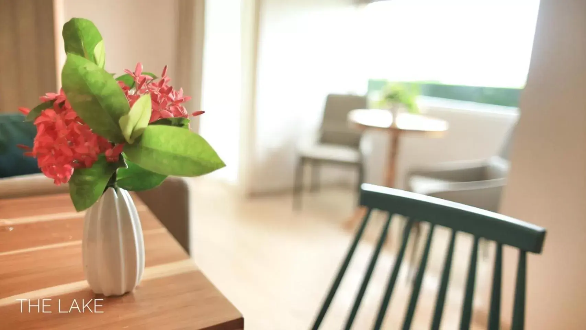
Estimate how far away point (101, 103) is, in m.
0.636
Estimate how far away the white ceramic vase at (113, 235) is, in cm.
74.5
